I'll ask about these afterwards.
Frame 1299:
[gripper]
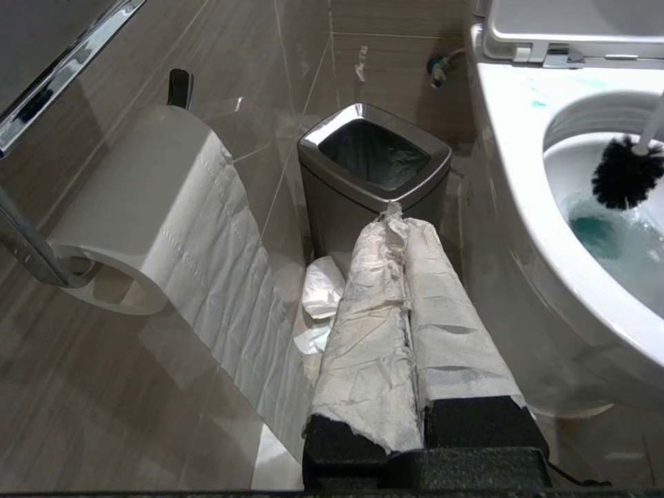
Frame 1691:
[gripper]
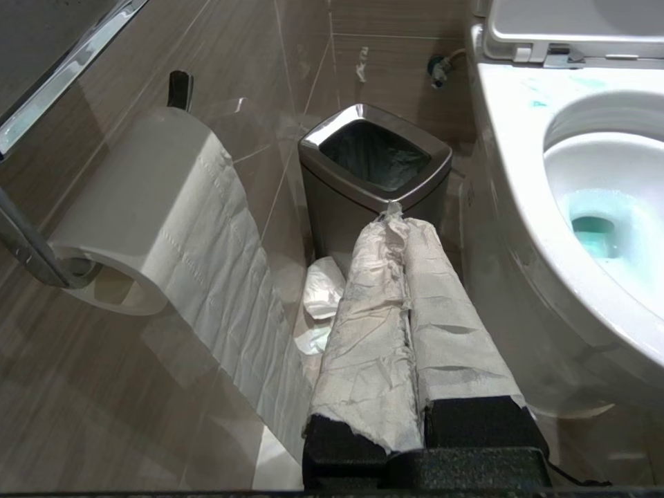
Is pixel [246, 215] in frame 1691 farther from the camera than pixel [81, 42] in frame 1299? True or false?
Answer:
true
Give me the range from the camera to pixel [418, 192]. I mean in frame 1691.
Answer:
67.0 cm
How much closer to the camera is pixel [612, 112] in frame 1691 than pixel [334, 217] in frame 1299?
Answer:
15.4 cm
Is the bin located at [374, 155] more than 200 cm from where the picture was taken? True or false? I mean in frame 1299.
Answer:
false
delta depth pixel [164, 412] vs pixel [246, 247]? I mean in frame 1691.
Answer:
10.3 cm
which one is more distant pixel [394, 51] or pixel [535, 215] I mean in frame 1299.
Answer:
pixel [394, 51]
